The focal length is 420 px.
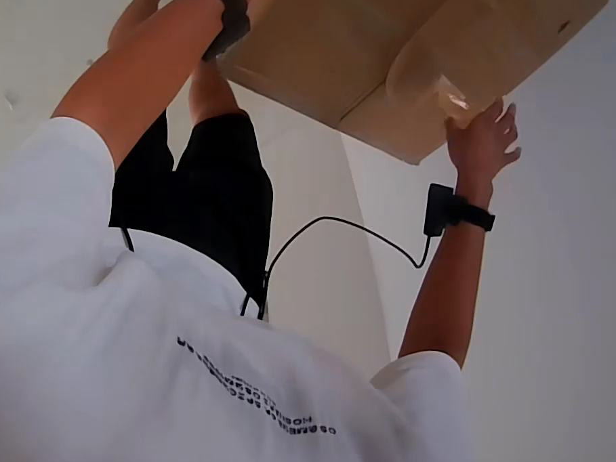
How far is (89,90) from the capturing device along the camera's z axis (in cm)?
28.6

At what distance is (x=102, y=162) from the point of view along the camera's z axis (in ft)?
0.86

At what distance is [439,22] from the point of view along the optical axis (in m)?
0.55

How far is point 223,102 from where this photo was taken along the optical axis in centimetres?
83.2

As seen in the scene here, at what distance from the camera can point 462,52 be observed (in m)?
0.61

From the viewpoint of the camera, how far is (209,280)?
513mm

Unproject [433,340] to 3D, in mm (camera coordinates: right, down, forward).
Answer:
(150, 132, 466)

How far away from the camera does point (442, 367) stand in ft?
1.32

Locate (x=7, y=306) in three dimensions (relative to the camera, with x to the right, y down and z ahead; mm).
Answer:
(-134, 43, 156)

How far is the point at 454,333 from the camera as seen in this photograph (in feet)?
1.53

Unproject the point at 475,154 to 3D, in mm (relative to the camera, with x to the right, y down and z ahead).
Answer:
(230, -91, 527)

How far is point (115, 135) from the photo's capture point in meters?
0.31
